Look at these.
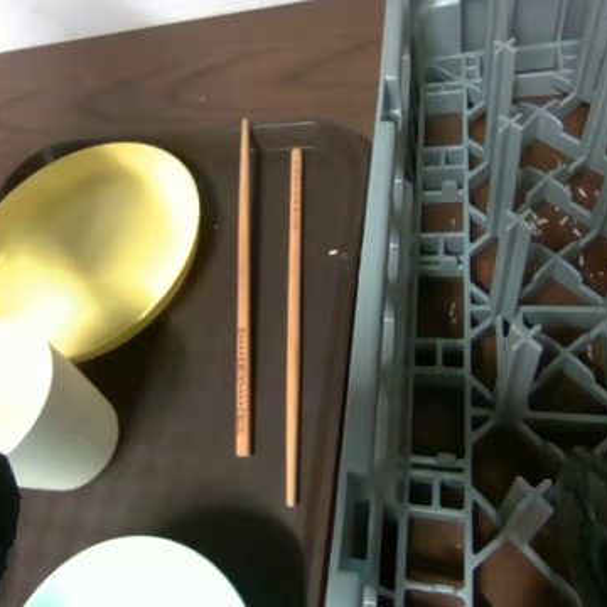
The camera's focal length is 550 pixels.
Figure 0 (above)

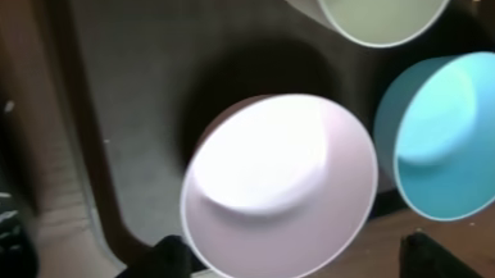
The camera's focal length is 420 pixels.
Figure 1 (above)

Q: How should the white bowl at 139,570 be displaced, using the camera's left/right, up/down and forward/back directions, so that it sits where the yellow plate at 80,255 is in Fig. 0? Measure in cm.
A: 8.2 left, 15.0 up, 15.8 forward
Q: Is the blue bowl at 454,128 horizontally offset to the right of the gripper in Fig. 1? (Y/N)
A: Y
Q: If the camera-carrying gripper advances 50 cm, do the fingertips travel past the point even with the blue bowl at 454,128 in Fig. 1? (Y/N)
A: Y
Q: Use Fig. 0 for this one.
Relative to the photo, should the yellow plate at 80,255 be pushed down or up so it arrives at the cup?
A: down
